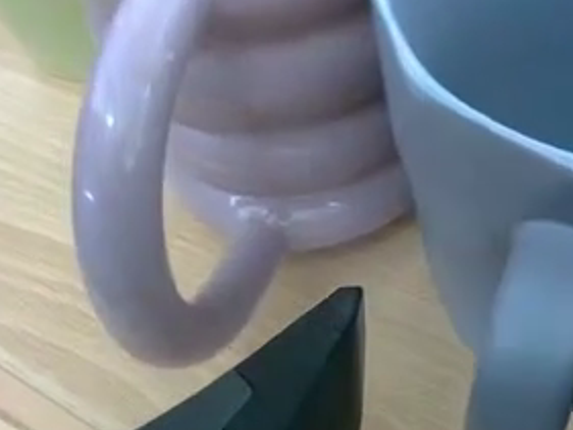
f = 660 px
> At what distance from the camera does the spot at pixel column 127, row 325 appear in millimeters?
I'd say 121mm.
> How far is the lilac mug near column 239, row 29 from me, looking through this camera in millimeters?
That's 131mm.
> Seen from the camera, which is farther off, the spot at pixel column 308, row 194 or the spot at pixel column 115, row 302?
The spot at pixel column 308, row 194, it's more distant.
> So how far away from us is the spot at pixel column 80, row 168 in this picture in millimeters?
Looks like 114mm.
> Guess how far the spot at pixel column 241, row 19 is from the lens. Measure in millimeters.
I'd say 128mm.
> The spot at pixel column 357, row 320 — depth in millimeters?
93mm.
